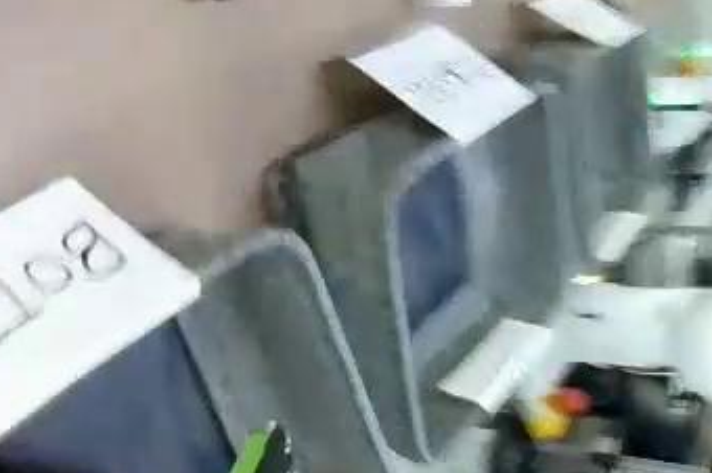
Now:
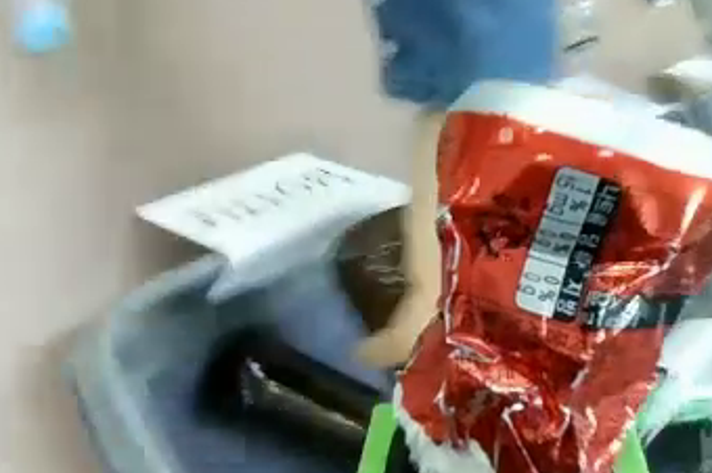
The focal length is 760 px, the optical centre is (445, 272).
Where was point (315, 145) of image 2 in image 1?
[87, 161]
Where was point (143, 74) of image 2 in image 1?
out of view
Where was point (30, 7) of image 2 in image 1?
out of view
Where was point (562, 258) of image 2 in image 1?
moved
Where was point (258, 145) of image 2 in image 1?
[10, 174]
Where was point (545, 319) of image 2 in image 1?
out of view
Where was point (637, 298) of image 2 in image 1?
moved
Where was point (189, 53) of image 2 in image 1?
out of view
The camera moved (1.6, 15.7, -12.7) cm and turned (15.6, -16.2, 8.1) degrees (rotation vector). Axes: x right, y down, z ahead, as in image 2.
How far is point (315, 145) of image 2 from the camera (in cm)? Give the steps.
In image 1: (87, 161)
Lens distortion: too large to triangulate
Depth by eye ≈ 53.0 cm
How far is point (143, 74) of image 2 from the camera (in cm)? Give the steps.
In image 1: out of view, so can't triangulate
Depth by eye ≈ 44.3 cm
